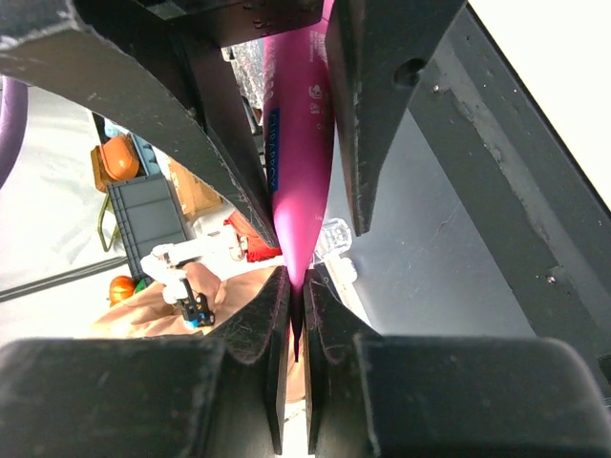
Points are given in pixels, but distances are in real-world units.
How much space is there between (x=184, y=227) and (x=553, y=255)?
7.275 ft

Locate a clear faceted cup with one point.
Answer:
(332, 237)

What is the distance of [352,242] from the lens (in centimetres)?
72.9

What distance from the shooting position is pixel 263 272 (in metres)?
1.155

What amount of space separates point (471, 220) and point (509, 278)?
78 mm

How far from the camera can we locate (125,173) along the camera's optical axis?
2.479m

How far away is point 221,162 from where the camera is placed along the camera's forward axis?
0.106m

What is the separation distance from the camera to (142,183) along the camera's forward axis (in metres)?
2.367

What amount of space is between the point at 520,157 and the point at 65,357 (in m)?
0.421

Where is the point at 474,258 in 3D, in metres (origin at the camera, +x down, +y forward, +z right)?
(0.038, 0.463, 0.211)

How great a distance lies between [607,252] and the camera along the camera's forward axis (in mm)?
324

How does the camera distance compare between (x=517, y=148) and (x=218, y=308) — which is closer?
(x=517, y=148)

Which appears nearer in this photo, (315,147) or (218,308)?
(315,147)

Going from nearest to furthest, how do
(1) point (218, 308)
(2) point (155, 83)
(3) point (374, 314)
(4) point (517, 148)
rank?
1. (2) point (155, 83)
2. (4) point (517, 148)
3. (3) point (374, 314)
4. (1) point (218, 308)

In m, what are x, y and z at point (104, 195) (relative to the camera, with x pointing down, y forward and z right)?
(-0.238, 2.724, -1.451)

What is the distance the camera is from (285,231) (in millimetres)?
130

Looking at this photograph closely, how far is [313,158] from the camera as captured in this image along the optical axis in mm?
129

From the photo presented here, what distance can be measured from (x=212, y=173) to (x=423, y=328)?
1.855 feet
